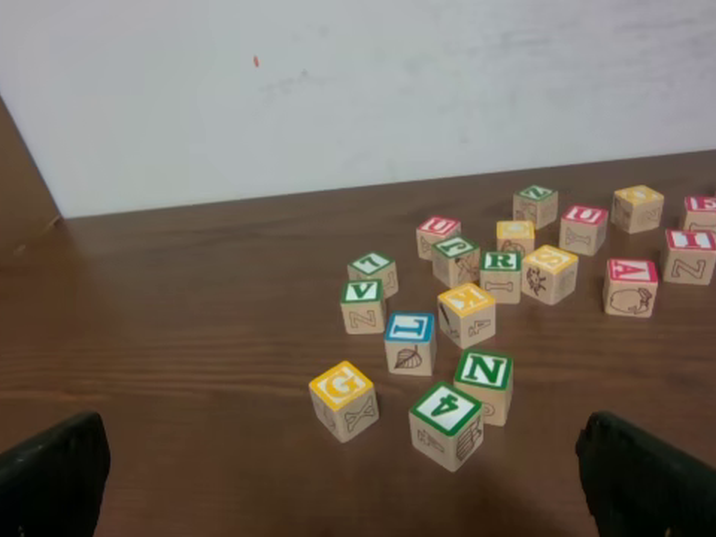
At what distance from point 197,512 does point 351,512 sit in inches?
3.44

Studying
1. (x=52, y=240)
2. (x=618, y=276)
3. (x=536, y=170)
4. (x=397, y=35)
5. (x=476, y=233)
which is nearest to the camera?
(x=618, y=276)

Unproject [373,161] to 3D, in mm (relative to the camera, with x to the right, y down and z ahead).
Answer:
(18, -133, 605)

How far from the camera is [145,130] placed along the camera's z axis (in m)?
0.609

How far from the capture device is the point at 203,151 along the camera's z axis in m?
0.618

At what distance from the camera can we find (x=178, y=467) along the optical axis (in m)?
0.293

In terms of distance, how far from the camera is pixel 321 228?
1.763 feet

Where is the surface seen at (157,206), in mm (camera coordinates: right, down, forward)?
(-282, -87, 667)

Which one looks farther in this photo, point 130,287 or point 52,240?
point 52,240

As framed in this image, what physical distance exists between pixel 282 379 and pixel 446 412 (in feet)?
0.431

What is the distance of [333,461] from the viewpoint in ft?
0.928

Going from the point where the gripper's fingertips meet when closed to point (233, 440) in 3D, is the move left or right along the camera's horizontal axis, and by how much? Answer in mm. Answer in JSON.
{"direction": "left", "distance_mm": 75}

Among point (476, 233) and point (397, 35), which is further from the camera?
point (397, 35)

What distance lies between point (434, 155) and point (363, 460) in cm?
41.0

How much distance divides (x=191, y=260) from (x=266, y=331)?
175 mm

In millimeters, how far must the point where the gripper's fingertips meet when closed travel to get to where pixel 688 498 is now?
57

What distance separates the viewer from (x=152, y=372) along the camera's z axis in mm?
374

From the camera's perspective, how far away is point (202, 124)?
59.9cm

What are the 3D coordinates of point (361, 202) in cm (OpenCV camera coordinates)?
(0.3, -8.0, 58.3)

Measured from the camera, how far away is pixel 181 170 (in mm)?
635

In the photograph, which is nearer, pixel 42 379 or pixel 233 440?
pixel 233 440

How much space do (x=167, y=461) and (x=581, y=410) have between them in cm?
25.3

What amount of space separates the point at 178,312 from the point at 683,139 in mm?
581

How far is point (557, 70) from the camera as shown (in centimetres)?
53.3

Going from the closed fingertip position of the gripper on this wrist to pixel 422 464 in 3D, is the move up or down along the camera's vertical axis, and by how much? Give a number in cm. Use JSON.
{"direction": "down", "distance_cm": 7.6}

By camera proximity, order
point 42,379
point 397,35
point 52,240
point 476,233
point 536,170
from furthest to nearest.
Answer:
1. point 52,240
2. point 536,170
3. point 397,35
4. point 476,233
5. point 42,379

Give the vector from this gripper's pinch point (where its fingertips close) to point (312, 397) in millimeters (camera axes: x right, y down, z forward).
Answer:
(-24, 46, 203)
